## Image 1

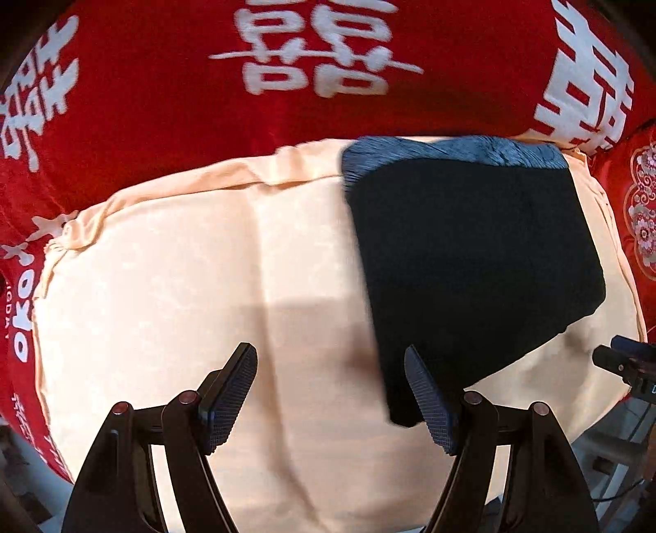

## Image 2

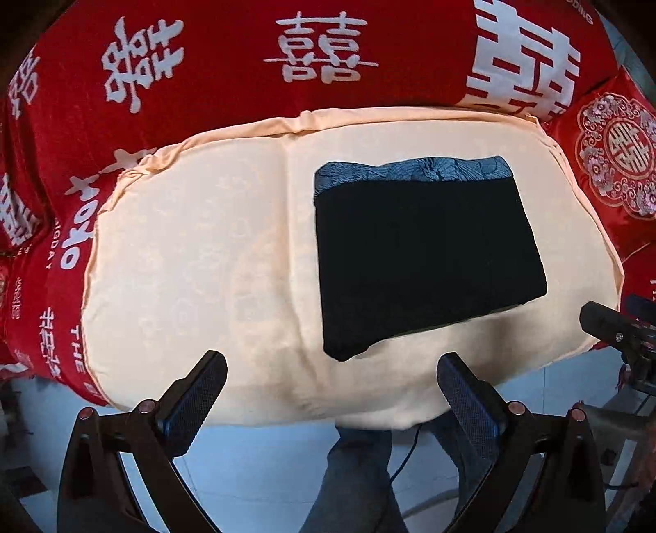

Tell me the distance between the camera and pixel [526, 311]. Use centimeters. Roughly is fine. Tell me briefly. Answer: Looks like 29 cm.
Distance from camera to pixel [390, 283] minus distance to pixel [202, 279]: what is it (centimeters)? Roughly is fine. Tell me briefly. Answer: Looks like -9 cm.
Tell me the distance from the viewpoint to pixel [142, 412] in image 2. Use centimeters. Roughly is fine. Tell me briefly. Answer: Around 6 cm.
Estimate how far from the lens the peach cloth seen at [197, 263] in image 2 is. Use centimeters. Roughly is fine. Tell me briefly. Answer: Roughly 34 cm.
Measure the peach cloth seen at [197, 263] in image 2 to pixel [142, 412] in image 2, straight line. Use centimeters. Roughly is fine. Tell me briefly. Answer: Roughly 31 cm in a straight line.
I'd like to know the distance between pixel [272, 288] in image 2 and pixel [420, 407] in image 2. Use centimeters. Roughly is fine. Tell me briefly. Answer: Roughly 26 cm in a straight line.
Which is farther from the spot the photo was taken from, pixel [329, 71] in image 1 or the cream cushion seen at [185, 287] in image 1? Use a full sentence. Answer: That would be the cream cushion seen at [185, 287] in image 1.
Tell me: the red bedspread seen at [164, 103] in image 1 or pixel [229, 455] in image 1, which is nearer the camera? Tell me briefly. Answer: The red bedspread seen at [164, 103] in image 1 is closest.
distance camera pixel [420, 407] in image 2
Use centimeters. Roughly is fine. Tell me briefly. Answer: 30 cm from the camera.
